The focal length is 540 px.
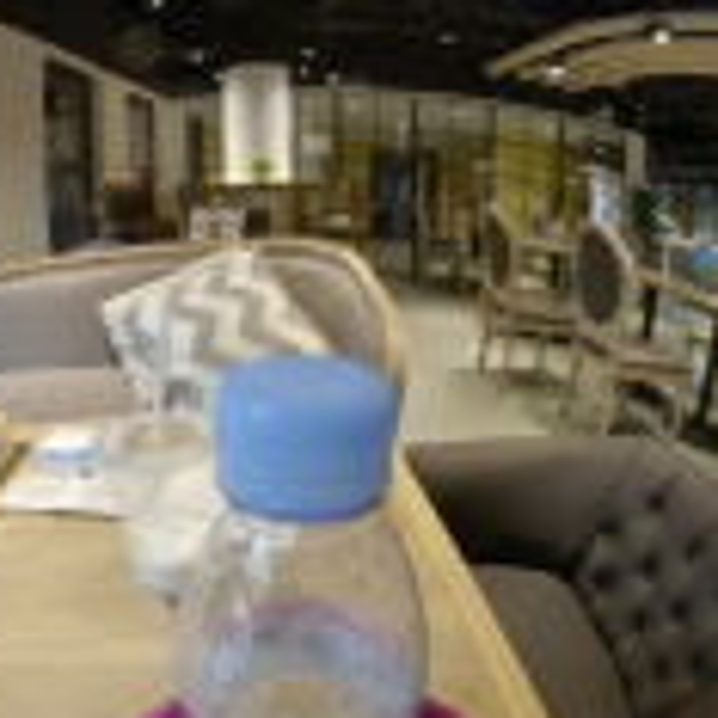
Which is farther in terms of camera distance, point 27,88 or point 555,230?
point 555,230

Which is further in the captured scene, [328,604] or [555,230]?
[555,230]

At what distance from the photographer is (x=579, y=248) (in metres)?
2.279

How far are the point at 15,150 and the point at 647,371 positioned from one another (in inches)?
140.44

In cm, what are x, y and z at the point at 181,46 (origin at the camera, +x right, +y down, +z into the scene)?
(-151.0, -307.1, 419.1)

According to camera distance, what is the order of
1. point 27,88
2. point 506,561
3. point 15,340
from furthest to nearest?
point 27,88, point 15,340, point 506,561

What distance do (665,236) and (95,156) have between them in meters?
6.541

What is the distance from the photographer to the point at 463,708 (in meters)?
0.246

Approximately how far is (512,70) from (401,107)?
1.434 metres

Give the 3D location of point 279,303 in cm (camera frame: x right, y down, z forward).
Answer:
(-19.2, -14.0, 131.1)

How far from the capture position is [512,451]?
0.760 meters

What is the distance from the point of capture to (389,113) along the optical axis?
5950 mm

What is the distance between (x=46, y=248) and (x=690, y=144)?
278.30 inches

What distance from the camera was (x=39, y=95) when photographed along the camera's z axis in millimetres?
2819

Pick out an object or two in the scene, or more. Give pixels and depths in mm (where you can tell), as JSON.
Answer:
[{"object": "clear drinking glass", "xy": [168, 494]}, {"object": "grey tufted armchair", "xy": [659, 598], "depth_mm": 559}, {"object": "pale blue cap", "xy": [303, 432], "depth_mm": 74}, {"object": "clear plastic water bottle", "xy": [297, 659]}, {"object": "chevron cushion", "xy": [217, 328], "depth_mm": 1224}]

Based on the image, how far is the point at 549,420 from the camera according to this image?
2.556 meters

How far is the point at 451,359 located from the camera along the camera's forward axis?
11.449 ft

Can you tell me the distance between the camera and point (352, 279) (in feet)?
4.449
